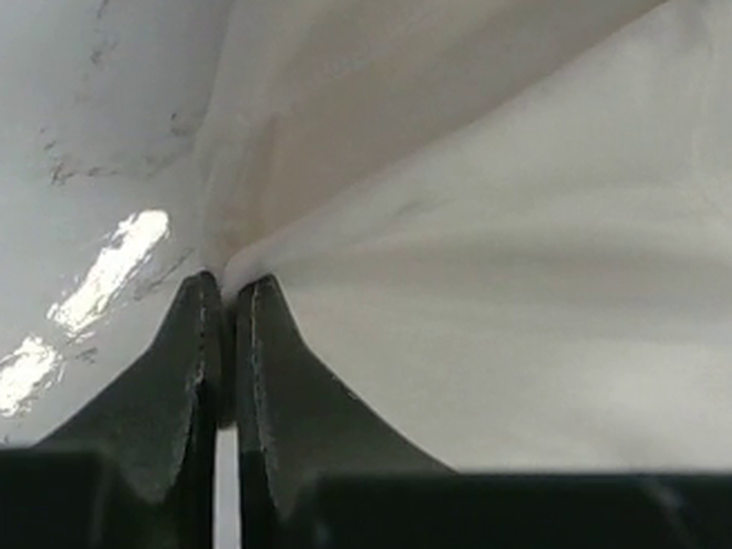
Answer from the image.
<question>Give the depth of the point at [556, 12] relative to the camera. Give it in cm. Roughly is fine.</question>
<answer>18 centimeters</answer>
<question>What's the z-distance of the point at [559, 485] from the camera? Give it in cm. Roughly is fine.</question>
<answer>4 centimeters</answer>
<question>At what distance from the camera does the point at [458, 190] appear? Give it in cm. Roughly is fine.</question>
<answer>18 centimeters</answer>
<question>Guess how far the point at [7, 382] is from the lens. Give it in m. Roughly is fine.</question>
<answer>0.18 meters</answer>
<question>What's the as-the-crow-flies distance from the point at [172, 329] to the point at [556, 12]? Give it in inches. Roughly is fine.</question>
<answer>4 inches</answer>
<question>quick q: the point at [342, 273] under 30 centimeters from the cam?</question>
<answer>yes</answer>
